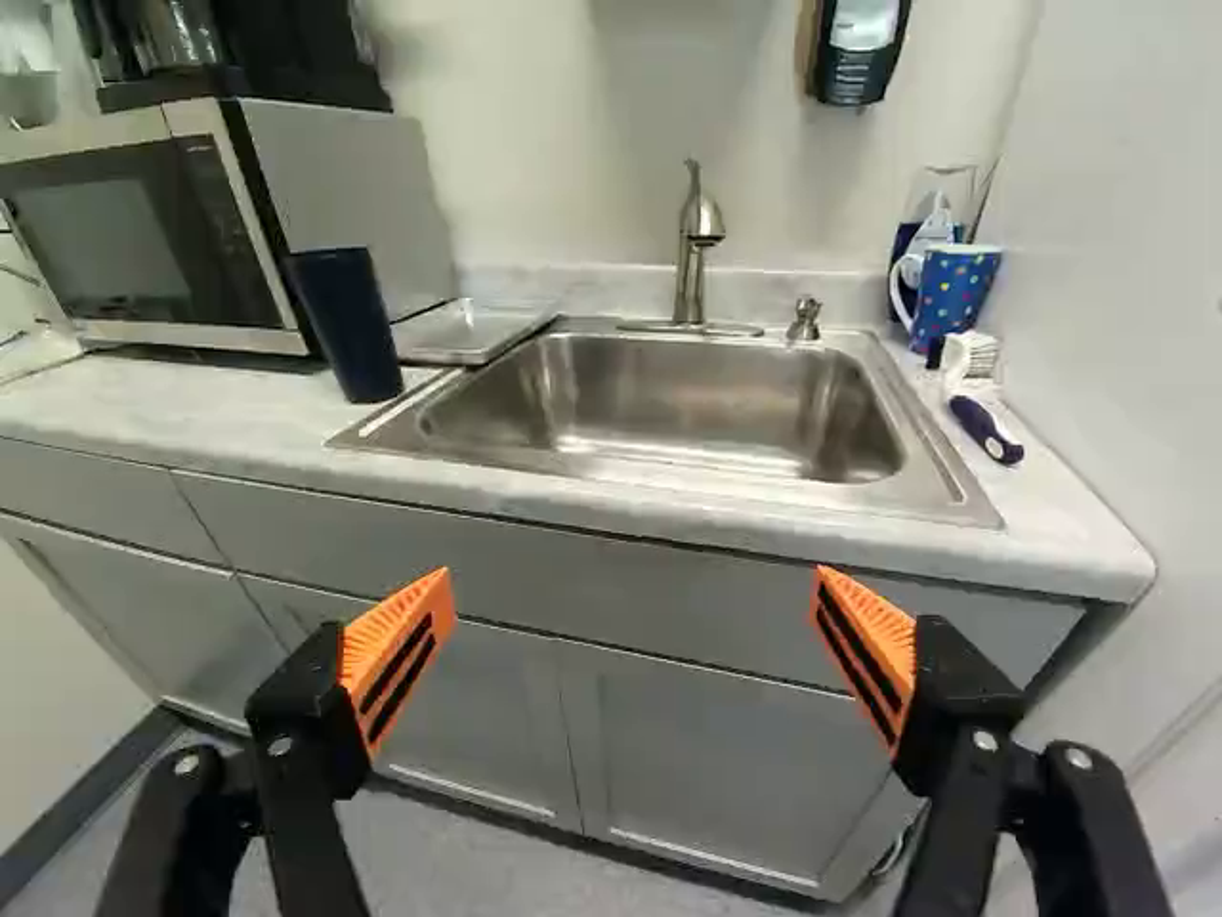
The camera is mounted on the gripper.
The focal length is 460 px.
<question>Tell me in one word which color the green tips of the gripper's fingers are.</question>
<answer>Orange</answer>
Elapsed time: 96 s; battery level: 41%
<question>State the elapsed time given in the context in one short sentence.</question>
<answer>The elapsed time is 96 s.</answer>
<question>Before the grasp: does the dark cup @ (348, 323) fit within a 16 centimeters grip aperture? Answer yes or no.</question>
<answer>Yes</answer>
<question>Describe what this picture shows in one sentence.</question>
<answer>A gripper with orange fingertips faces a kitchen counter with a stainless steel sink, a microwave, a dark blue cup and a dotted mug, above gray cabinets.</answer>
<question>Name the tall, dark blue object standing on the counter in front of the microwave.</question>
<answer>A tumbler cup</answer>
